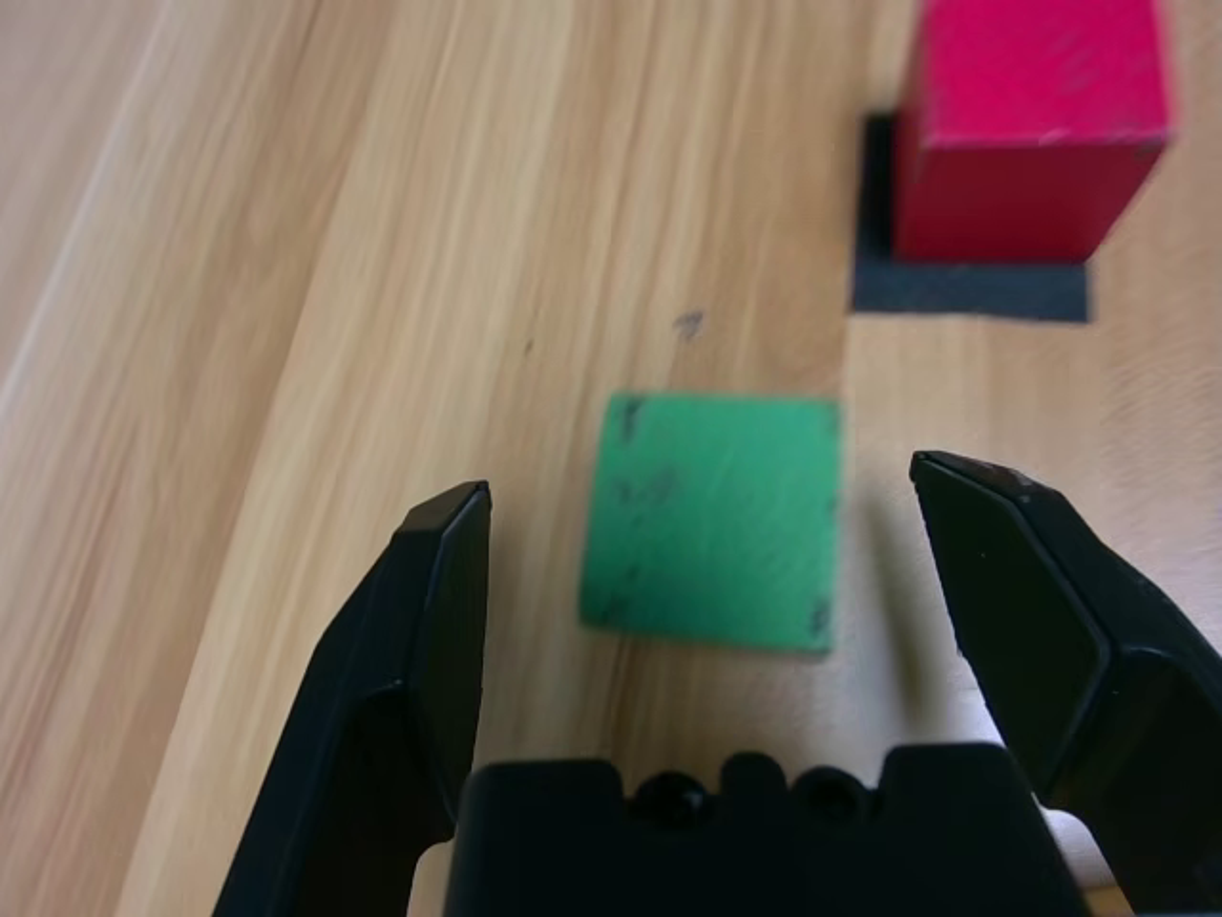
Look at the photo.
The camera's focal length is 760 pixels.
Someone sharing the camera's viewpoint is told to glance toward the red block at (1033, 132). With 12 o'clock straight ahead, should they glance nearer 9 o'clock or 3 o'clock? 3 o'clock
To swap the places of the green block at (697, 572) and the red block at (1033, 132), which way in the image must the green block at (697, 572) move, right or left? right
